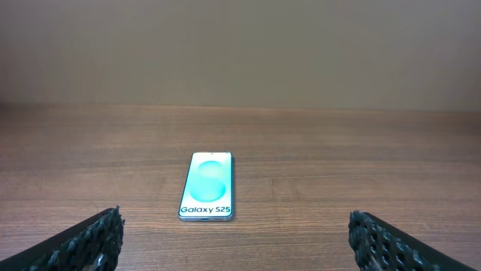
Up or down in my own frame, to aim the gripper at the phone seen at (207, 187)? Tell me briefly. Move down.
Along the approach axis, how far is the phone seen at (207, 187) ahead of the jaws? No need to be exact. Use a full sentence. For the fingertips to be even with the phone seen at (207, 187), the arm must advance 21 cm.
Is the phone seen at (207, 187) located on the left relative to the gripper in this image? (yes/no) yes
